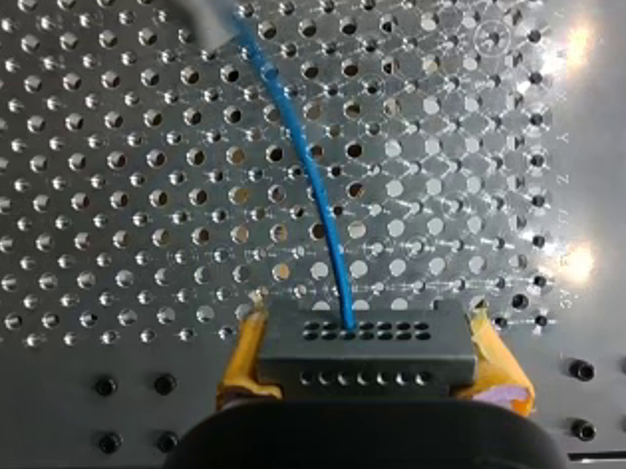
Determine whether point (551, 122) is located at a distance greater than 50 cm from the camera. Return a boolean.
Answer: false
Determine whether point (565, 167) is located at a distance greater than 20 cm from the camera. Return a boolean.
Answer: true
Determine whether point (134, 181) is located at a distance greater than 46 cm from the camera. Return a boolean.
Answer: false
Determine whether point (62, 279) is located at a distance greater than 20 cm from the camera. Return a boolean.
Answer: true
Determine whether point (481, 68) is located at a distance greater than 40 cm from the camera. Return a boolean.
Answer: false
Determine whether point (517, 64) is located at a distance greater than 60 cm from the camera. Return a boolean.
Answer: false
